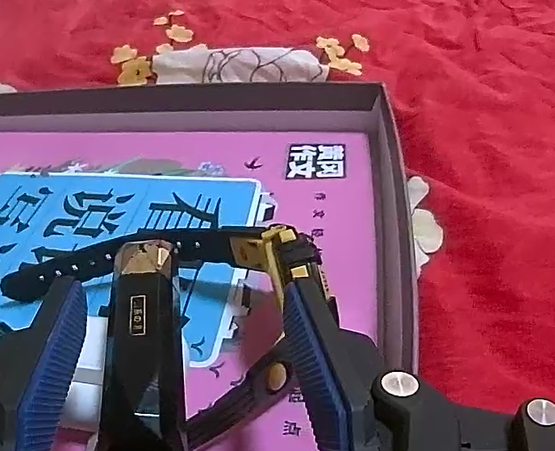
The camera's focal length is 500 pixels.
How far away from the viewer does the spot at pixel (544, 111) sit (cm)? 30.3 centimetres, roughly.
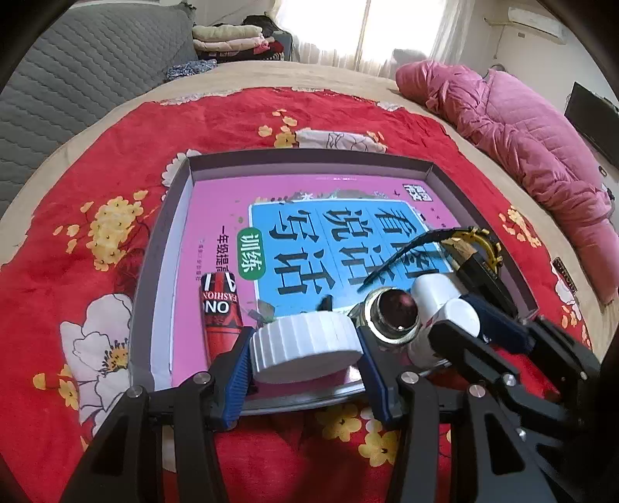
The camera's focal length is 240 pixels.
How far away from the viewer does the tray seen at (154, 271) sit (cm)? 13.4 centimetres, roughly.
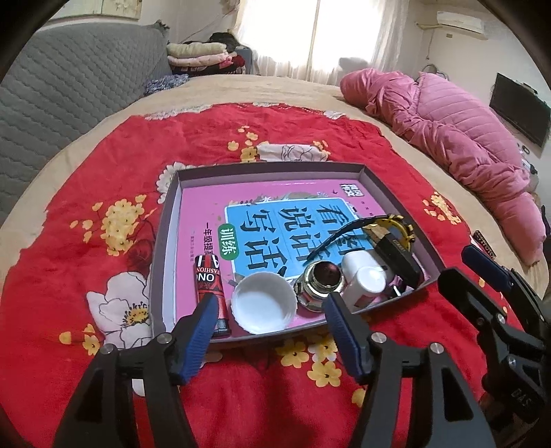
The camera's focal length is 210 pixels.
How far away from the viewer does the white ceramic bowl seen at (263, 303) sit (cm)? 16.4 centimetres, roughly.
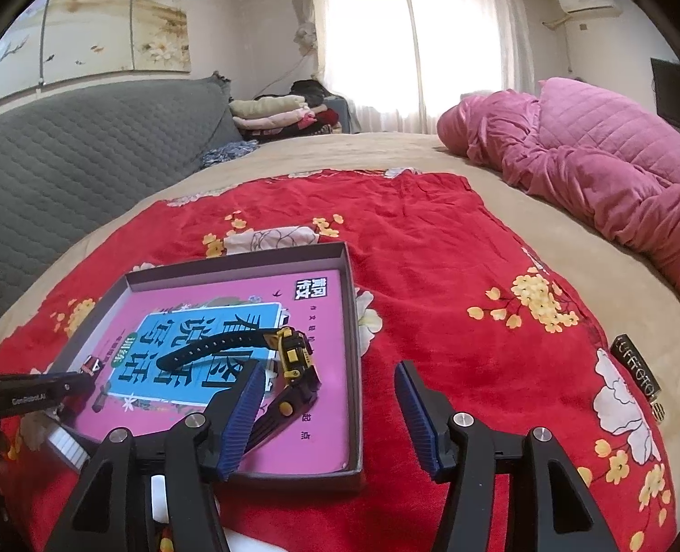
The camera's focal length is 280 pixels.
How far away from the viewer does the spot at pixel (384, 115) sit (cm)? 240.9 centimetres, roughly.
